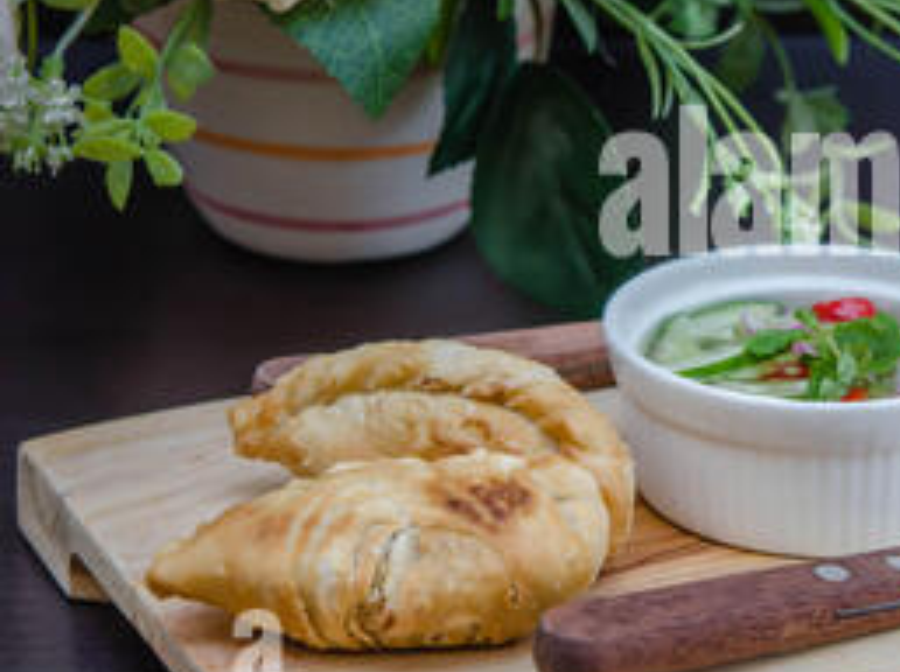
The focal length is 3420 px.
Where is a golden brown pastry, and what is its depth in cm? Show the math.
Position in the image: (400, 551)
Edges: (148, 575), (607, 533)
Apparent size = √((607 - 148)² + (575 - 533)²) = 461 px
Real size ≈ 9.1 cm
Depth = focal length · real size / apparent size = 3420 · 9.1 / 461 = 67.5 cm
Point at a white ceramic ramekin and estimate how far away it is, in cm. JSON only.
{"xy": [817, 442], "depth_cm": 71.7}
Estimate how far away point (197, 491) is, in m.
0.74
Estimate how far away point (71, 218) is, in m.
0.93
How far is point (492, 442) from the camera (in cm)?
71.6
